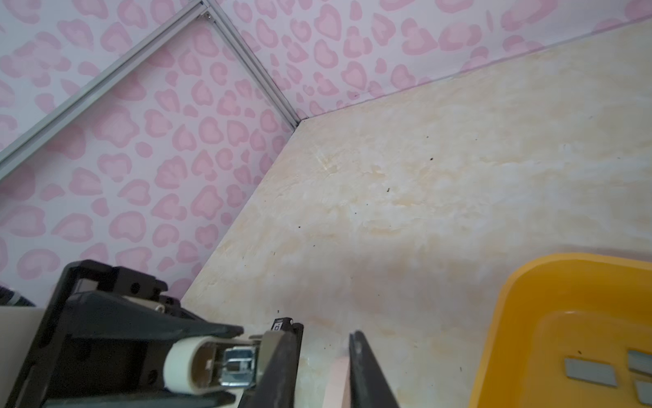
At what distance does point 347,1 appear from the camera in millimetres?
561

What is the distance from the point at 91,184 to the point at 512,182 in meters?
0.77

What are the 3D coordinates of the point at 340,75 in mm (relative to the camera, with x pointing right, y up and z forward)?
(37, 318, 711)

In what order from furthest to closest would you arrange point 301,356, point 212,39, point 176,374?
point 212,39
point 301,356
point 176,374

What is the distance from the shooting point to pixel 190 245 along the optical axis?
72.9 centimetres

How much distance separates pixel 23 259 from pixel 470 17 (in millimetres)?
934

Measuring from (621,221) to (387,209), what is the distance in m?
0.25

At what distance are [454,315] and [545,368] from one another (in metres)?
0.08

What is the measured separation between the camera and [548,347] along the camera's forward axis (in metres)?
0.23

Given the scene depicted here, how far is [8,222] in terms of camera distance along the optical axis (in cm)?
49.9

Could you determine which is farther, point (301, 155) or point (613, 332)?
point (301, 155)

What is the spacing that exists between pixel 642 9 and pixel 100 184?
99.0cm

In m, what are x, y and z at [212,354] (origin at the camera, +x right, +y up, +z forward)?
(-0.053, -0.066, 0.131)

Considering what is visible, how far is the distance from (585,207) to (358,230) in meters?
0.26

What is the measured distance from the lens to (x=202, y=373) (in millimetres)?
126

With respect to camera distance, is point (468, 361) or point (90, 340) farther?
point (468, 361)

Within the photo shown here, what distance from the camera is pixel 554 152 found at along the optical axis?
0.33m

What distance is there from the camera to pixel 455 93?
1.655 feet

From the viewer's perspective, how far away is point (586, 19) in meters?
0.42

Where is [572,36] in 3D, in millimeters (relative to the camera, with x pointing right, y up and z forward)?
(398, 254, 440)

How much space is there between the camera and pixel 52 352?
13.1 cm

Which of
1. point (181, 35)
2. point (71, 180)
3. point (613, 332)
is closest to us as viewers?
point (613, 332)
